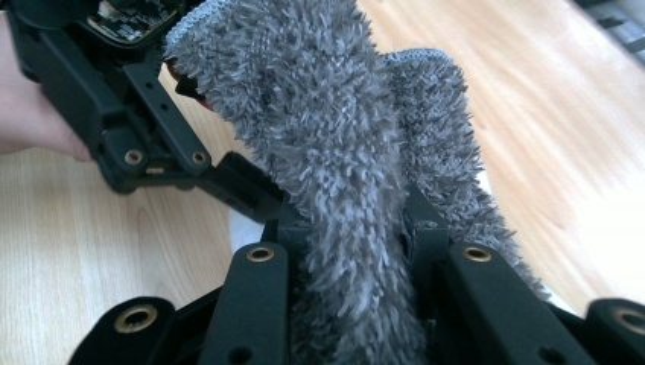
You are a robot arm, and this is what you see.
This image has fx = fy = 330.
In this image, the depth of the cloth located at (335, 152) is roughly 8 centimetres.
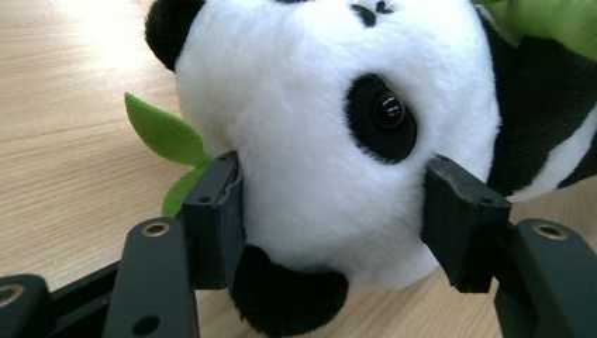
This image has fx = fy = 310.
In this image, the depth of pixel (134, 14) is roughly 21 centimetres.
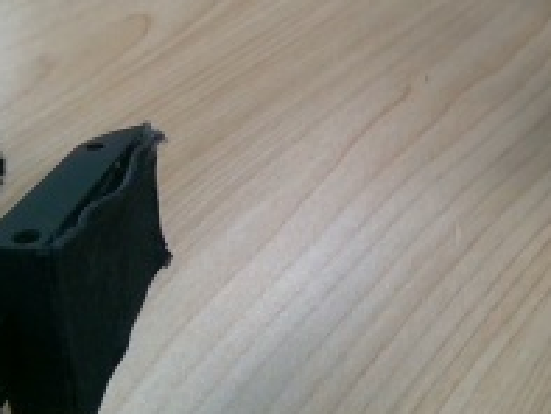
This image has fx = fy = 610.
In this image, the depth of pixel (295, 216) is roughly 18 centimetres.
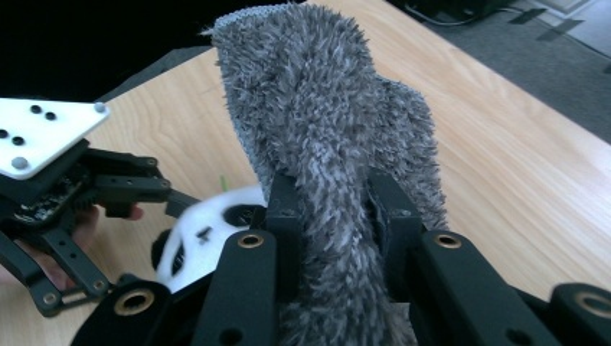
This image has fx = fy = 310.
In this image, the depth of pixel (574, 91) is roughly 109 centimetres.
